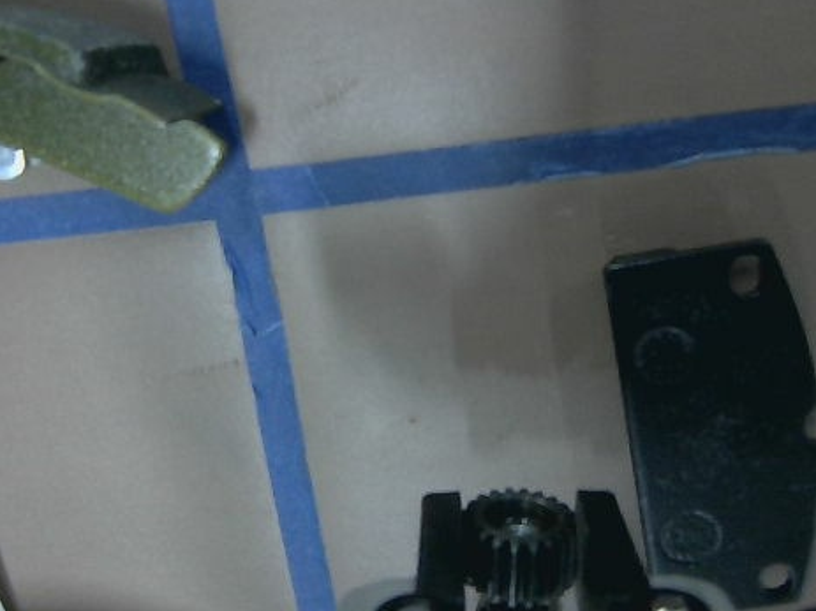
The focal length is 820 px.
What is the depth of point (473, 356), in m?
0.187
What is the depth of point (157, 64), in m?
0.165
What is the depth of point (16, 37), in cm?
14.2
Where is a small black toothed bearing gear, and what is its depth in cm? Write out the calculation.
Location: (522, 564)
Edge pixels: (520, 490), (520, 606)
Span in pixels = 606 - 490 = 116 px
Actual span ≈ 2.2 cm
Distance from the camera = focal length × actual span / span in pixels = 820 × 2.2 / 116 = 15.6 cm
